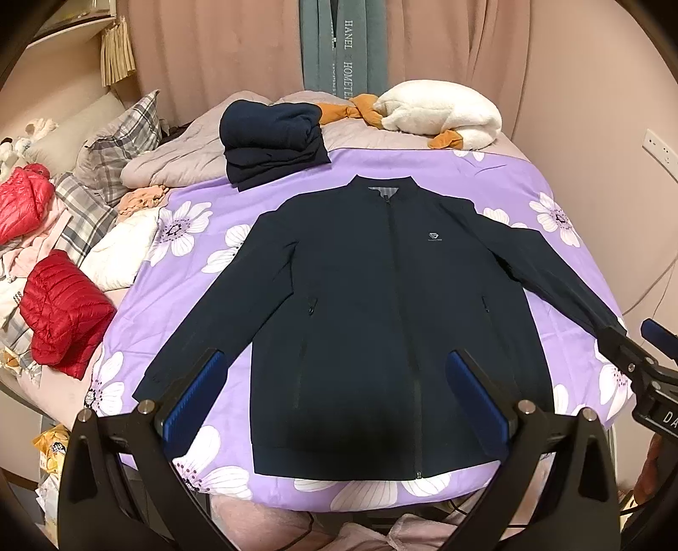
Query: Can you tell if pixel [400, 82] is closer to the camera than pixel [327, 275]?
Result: No.
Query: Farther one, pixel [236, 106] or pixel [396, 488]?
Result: Pixel [236, 106].
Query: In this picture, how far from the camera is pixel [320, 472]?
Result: 10.5 inches.
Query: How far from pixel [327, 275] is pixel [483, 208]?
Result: 18.6 inches.
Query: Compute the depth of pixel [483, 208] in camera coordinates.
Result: 24.3 inches.
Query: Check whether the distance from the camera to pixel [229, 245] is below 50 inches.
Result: Yes.
